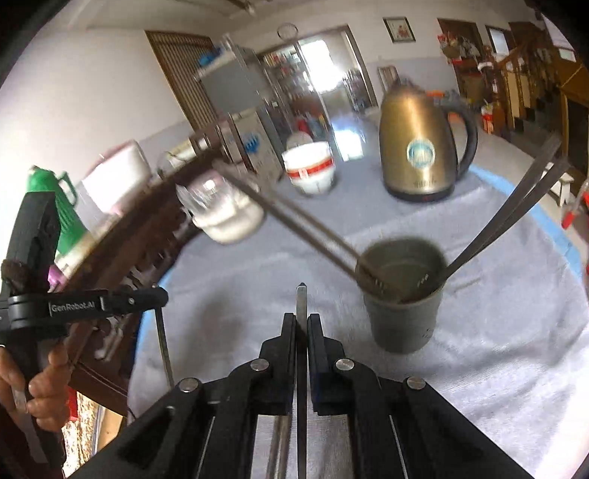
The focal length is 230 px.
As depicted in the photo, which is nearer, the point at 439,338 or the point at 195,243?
the point at 439,338

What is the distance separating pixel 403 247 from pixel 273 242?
0.993ft

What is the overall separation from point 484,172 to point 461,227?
0.762ft

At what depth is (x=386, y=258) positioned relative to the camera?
0.206 metres

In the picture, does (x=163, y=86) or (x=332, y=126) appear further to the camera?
(x=332, y=126)

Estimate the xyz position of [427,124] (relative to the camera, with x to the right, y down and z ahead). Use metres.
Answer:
(0.223, -0.201, 0.309)

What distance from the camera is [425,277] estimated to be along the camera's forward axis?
0.199m

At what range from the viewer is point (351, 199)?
48.3 centimetres

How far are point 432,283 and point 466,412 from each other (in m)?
0.138

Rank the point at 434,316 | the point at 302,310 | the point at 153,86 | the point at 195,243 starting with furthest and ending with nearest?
the point at 153,86
the point at 195,243
the point at 434,316
the point at 302,310

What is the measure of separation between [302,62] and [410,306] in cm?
473.5

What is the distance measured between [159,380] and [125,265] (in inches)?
12.18

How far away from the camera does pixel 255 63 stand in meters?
2.543

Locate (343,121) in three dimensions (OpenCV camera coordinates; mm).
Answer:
(969, -2429, 4197)

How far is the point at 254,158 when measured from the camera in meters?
2.054

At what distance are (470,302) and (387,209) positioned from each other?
0.798ft

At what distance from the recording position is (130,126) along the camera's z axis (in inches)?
55.01

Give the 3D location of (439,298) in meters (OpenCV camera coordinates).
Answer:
(0.116, 0.044, 0.153)

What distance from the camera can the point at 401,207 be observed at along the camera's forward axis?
39.9cm

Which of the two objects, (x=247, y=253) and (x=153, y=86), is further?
(x=153, y=86)

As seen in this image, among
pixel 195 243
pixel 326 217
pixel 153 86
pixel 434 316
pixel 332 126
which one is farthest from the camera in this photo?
pixel 332 126

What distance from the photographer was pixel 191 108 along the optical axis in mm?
2174

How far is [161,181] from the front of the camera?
594 mm
